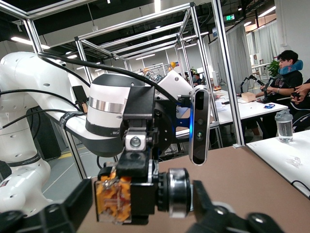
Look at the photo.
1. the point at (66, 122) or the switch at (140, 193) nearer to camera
Going with the switch at (140, 193).
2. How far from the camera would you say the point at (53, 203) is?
Looks like 71.7 cm.
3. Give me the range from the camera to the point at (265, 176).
It's roughly 90.4 cm from the lens.
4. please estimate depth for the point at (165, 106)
23.2 cm from the camera.
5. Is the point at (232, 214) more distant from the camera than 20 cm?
No
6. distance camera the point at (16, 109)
54.8 cm from the camera.
